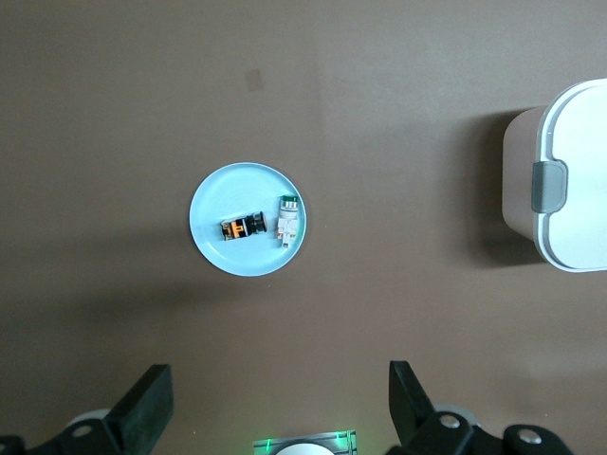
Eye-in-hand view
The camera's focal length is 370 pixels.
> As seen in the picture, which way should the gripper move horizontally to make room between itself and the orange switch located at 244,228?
right
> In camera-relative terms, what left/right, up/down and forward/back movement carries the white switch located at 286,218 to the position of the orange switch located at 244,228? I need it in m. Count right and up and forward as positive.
(-0.066, -0.016, 0.000)
